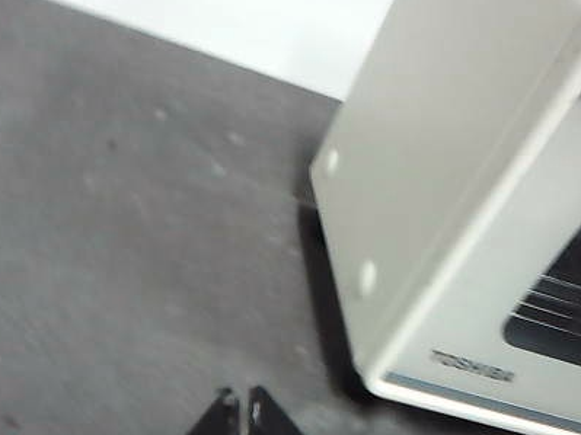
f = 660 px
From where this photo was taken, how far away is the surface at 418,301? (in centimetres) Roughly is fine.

27 centimeters.

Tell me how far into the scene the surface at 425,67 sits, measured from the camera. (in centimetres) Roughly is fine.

31 centimeters.

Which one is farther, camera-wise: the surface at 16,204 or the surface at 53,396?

The surface at 16,204.

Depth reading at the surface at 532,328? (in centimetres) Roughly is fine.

28 centimeters.

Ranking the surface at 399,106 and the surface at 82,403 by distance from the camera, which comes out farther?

The surface at 399,106.

